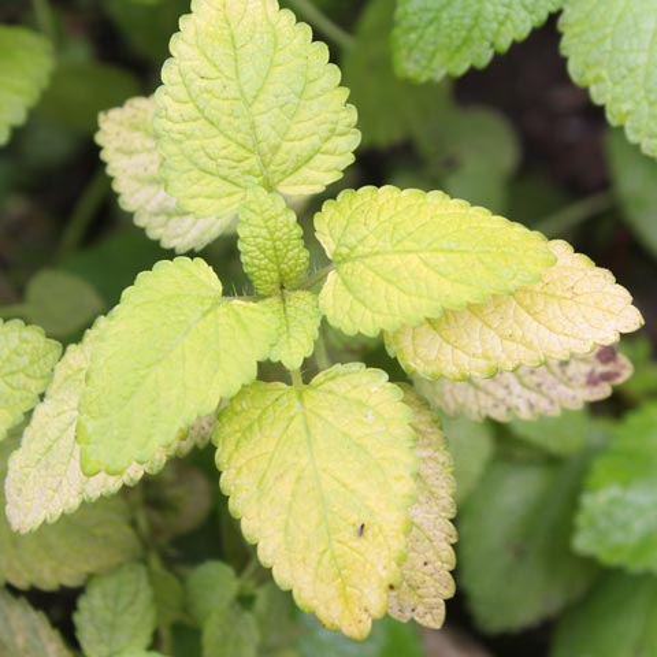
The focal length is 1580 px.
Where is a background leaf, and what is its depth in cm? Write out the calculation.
Pixel: (522, 544)
Edges: (508, 630), (534, 463)
Apparent size = sqrt((534 - 508)^2 + (630 - 463)^2) = 169 px
True size: about 4.2 cm
Distance from the camera = focal length * true size / apparent size = 1580 * 4.2 / 169 = 39.3 cm
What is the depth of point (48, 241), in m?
0.45
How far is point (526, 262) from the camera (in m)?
0.27
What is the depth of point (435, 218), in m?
0.27
